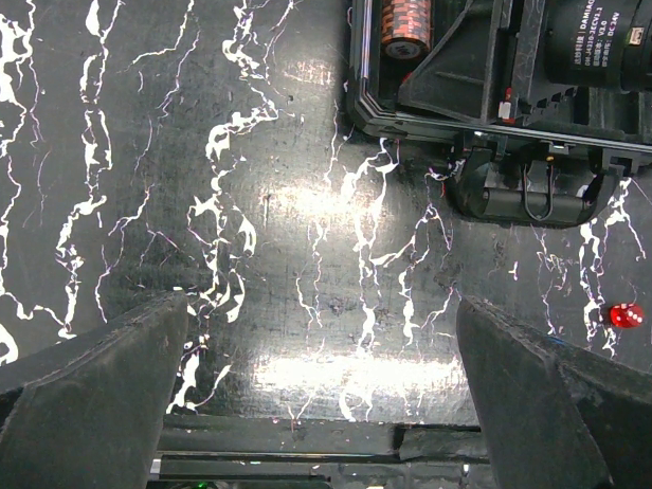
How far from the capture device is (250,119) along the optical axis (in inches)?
13.93

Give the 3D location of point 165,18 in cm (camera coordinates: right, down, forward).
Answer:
(-12.1, -17.1, 34.6)

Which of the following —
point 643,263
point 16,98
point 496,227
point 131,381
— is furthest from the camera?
point 643,263

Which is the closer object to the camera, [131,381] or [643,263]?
[131,381]

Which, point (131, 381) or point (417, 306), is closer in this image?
point (131, 381)

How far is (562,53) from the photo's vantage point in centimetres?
23.4

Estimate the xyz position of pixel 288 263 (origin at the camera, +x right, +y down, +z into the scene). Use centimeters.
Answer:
(-2.9, 1.4, 35.3)

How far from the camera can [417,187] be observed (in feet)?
1.236

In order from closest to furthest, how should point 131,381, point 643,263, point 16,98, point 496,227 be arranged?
point 131,381 → point 16,98 → point 496,227 → point 643,263

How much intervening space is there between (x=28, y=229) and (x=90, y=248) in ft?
0.143

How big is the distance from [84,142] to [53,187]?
0.128 feet

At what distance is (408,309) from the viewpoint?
369 millimetres

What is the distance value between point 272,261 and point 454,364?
0.563 feet

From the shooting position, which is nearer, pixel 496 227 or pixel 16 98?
pixel 16 98

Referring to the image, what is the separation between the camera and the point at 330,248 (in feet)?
1.182

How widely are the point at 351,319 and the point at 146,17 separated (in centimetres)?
27.8

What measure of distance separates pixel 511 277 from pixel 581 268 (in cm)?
7.0

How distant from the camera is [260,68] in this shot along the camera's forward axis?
35.8cm

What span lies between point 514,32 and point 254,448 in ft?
1.086

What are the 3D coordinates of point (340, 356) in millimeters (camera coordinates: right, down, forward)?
(11, 87, 357)

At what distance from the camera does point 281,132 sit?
35.8 cm

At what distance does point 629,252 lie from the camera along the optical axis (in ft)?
1.354

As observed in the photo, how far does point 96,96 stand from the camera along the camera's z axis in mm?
333
